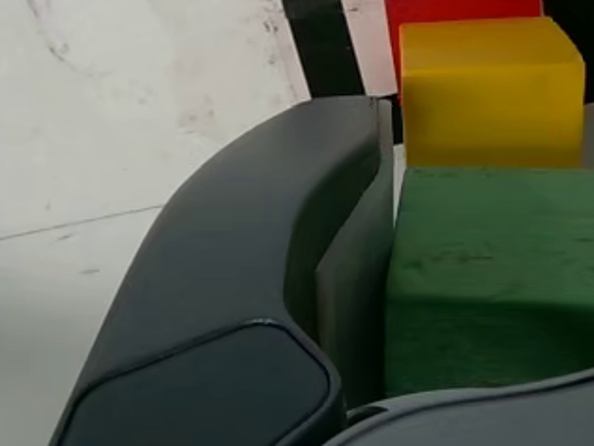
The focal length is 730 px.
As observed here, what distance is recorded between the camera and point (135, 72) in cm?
25.0

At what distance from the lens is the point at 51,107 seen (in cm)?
25.9

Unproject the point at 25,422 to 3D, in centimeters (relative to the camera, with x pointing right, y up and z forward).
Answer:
(-11.9, -8.8, 33.8)

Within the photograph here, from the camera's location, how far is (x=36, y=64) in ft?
0.826

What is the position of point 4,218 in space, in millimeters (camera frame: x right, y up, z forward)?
(-109, 2, 284)

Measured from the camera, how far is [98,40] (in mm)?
245

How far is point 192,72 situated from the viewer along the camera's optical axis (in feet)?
0.812

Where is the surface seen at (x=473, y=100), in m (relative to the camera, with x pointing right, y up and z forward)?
(0.038, 0.027, 0.155)

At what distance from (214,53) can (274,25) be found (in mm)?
22

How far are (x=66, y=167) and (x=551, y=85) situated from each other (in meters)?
0.182

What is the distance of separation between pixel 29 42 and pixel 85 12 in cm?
2.3

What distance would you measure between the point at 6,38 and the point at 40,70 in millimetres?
14

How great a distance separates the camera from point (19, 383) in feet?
1.071

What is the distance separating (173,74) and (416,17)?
0.093 m

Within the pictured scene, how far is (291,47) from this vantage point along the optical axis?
24.0 cm

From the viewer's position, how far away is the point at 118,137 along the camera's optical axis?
0.263 m

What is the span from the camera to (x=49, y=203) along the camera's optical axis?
279 mm
